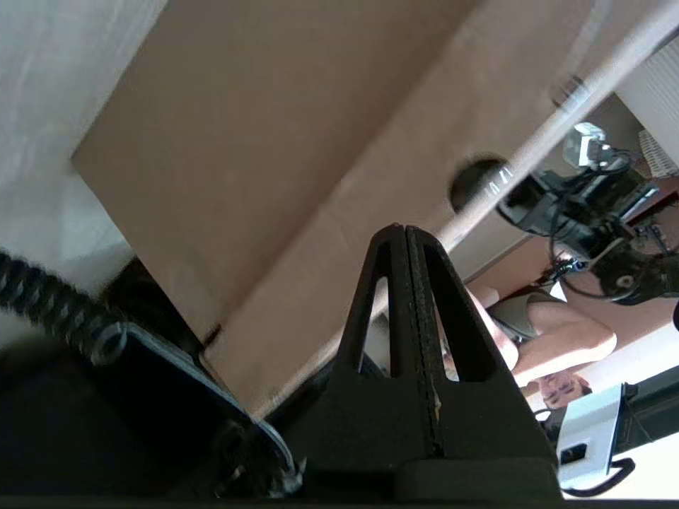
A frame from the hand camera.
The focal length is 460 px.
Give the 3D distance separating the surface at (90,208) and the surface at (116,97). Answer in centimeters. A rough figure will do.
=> 9cm
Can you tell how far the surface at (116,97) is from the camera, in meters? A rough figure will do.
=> 0.22m
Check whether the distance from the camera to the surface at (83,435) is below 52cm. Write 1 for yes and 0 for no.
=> 1
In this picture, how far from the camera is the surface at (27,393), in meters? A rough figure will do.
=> 0.35m
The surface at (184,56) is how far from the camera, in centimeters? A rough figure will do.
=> 20cm
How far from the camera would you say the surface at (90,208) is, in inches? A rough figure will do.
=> 11in
